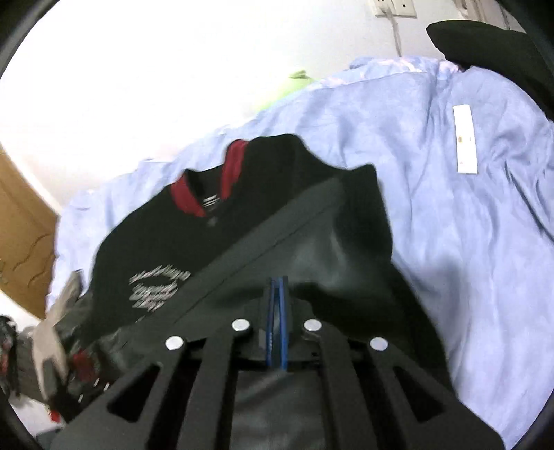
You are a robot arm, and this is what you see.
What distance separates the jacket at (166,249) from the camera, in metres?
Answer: 0.329 m
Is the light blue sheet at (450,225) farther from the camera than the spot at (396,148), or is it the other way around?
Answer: the spot at (396,148)
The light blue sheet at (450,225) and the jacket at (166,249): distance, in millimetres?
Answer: 413 mm
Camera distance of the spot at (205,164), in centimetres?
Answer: 43.1 cm
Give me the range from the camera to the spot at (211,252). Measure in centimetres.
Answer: 29.5 cm
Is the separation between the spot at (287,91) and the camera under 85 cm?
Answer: yes
